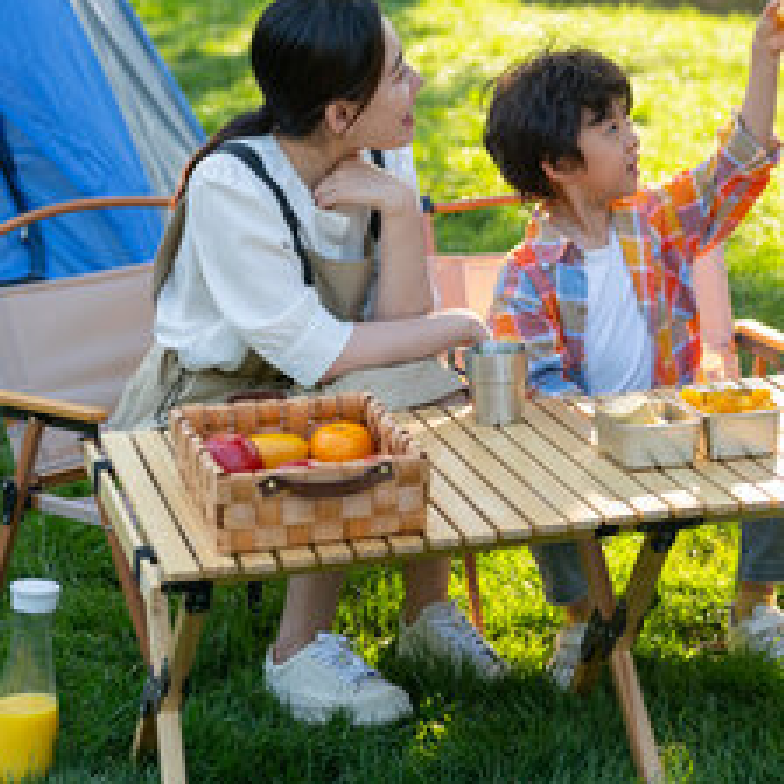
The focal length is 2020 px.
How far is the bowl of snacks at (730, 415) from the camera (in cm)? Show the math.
Endpoints: (680, 397), (775, 398)
Actual span ≈ 14.3 cm
Span in the image = √((775 − 680)² + (398 − 397)²) = 95 px
Depth = focal length × actual span / span in the image = 2020 × 14.3 / 95 = 304.1 cm
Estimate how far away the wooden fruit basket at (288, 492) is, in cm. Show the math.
Endpoints: (182, 483), (428, 460)
Actual span ≈ 32.9 cm
Span in the image = √((428 − 182)² + (483 − 460)²) = 247 px
Depth = focal length × actual span / span in the image = 2020 × 32.9 / 247 = 269.1 cm
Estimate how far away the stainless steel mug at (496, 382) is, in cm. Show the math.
Endpoints: (496, 340), (496, 426)
Actual span ≈ 13.9 cm
Span in the image = 426 − 340 = 86 px
Depth = focal length × actual span / span in the image = 2020 × 13.9 / 86 = 326.5 cm
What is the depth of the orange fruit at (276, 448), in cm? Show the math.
Endpoints: (254, 450), (308, 442)
Actual span ≈ 7.8 cm
Span in the image = √((308 − 254)² + (450 − 442)²) = 55 px
Depth = focal length × actual span / span in the image = 2020 × 7.8 / 55 = 286.5 cm
